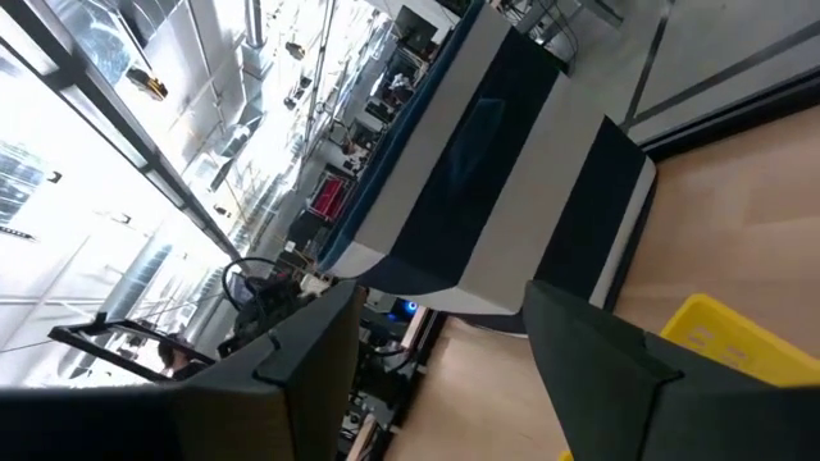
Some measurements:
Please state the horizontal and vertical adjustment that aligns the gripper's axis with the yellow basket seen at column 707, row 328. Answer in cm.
Move 17.5 centimetres right and 9.2 centimetres down.
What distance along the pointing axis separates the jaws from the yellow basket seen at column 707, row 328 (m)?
0.122 metres along the approach axis.
